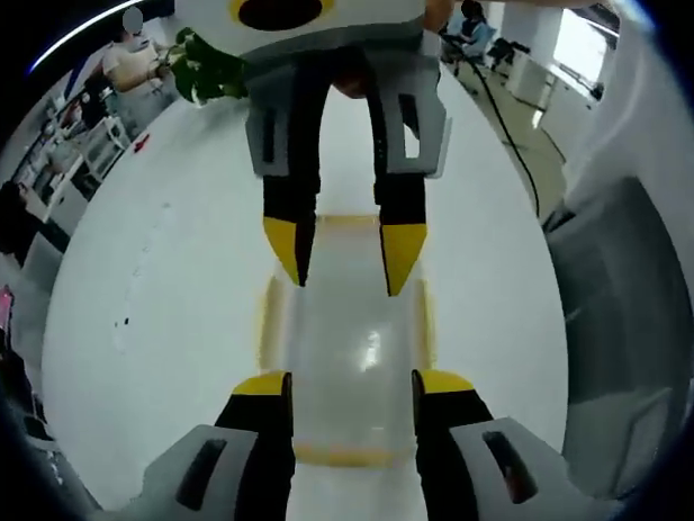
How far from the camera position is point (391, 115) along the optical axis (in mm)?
84

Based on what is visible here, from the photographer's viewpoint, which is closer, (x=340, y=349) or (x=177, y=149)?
(x=340, y=349)

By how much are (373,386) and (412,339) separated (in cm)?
5.7

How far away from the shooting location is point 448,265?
9.61 inches

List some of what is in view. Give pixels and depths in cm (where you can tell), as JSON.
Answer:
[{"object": "green plant", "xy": [207, 64]}, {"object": "clear plastic food container", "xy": [344, 346]}, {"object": "white table", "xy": [156, 295], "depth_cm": 24.8}, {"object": "grey chair", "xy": [612, 340]}]

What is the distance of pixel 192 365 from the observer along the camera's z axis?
205mm

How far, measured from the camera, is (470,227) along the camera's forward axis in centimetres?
26.5

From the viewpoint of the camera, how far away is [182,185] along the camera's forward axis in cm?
35.0

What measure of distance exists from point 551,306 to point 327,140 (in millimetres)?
412

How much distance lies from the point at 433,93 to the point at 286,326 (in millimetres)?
221

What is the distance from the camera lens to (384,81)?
7.7 cm

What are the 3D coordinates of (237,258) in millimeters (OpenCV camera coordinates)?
(-131, -3, 265)

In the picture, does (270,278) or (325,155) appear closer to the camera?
(270,278)

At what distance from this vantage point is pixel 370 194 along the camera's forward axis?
0.298 m

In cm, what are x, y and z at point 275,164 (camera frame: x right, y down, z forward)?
(-3.6, -4.7, 10.9)

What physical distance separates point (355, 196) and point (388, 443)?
0.280 metres

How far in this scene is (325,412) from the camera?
0.183 meters

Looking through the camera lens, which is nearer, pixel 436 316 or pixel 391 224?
pixel 391 224
